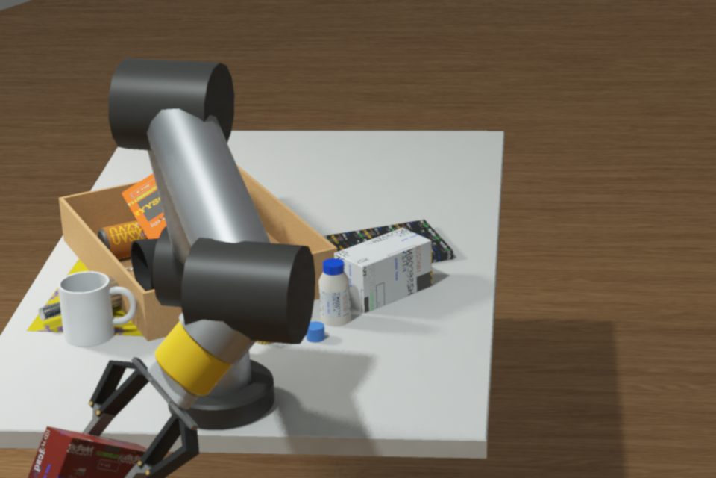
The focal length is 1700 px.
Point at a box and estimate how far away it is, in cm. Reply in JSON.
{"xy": [387, 268], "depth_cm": 246.2}
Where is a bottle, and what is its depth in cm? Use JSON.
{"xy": [334, 293], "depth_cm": 240.5}
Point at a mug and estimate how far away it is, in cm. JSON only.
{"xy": [90, 308], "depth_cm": 237.5}
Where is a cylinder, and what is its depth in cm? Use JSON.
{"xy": [315, 332], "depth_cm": 237.7}
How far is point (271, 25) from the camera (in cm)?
594.8
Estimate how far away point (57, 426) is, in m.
2.198
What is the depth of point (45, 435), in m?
1.799
